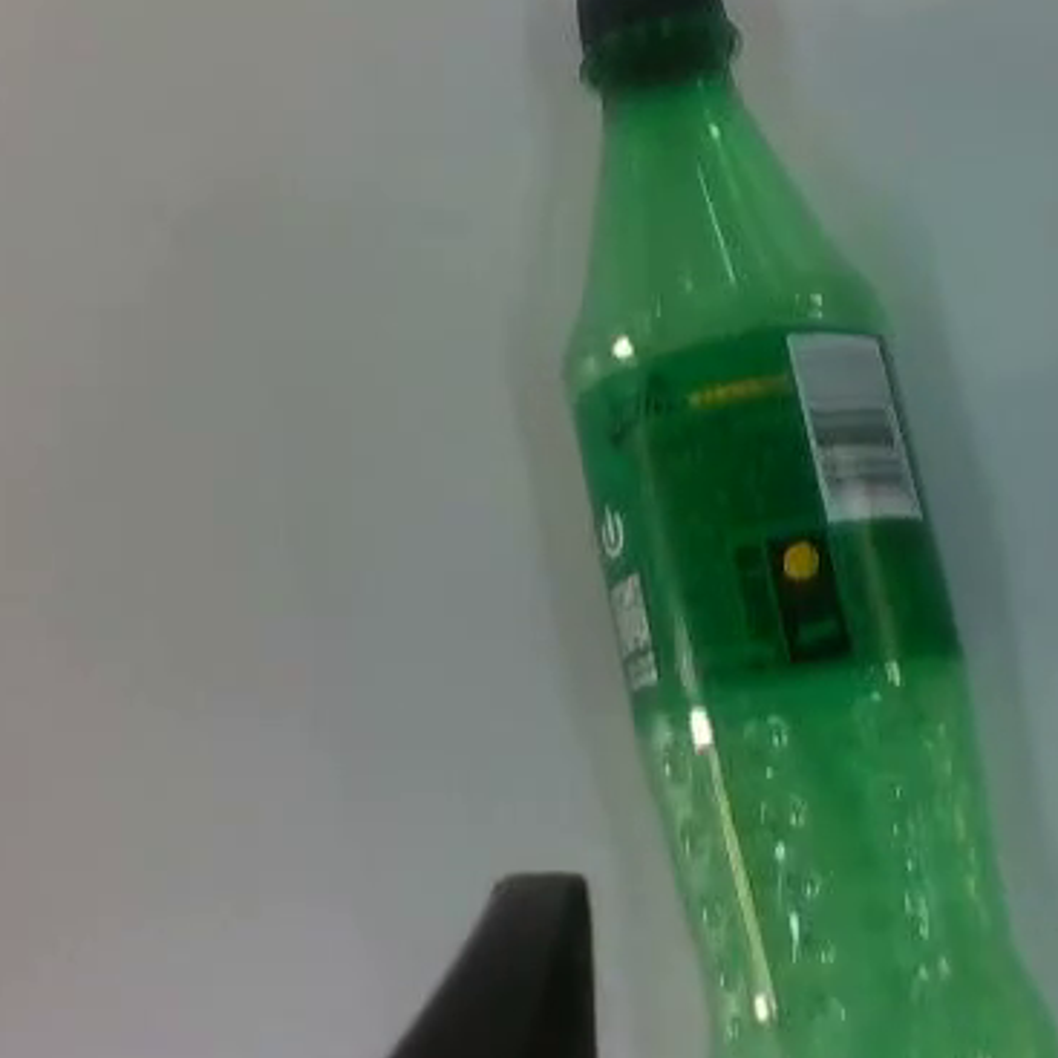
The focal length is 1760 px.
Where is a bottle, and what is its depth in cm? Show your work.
Pixel: (779, 601)
Edges: (612, 611), (932, 547)
Size in pixels = sqrt((932 - 612)**2 + (611 - 547)**2) = 326 px
Actual size ~ 5.6 cm
Depth = focal length * actual size / size in pixels = 1760 * 5.6 / 326 = 30.2 cm
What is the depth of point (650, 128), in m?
0.331
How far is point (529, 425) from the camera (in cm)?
35.9
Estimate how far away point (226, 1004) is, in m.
0.337
